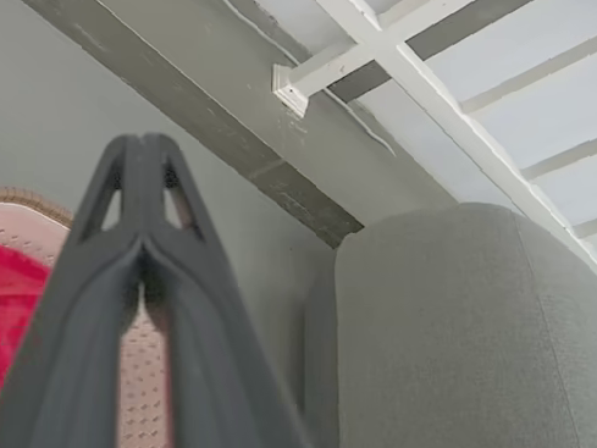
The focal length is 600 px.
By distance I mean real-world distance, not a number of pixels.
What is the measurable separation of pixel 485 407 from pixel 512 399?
23mm

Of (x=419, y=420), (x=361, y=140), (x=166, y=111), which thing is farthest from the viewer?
(x=361, y=140)

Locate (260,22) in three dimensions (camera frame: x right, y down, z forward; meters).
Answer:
(-0.057, -0.347, 1.024)

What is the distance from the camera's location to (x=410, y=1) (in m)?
0.868

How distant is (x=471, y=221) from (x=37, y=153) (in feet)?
1.620

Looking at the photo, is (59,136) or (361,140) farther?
(361,140)

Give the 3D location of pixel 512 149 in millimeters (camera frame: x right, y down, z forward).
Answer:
(388, -147, 1260)

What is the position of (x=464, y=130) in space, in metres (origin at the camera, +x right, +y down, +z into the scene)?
(0.252, -0.151, 1.029)

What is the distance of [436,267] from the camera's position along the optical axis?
0.733m

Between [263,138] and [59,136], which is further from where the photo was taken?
[263,138]

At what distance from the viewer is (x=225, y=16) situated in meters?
0.926

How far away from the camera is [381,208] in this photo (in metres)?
1.100

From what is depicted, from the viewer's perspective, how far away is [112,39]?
28.29 inches

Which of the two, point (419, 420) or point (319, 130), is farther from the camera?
point (319, 130)

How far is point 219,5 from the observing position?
0.930 metres

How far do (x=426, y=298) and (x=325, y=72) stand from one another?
39.0 centimetres

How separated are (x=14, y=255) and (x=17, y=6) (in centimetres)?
38.0

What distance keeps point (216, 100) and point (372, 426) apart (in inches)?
16.78

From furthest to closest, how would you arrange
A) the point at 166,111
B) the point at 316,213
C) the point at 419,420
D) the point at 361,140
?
the point at 361,140 → the point at 316,213 → the point at 166,111 → the point at 419,420

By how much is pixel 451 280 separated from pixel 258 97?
0.375m

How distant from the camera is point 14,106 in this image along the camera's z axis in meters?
0.607

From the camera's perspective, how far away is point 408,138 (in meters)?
1.326

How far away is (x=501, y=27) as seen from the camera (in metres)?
1.105
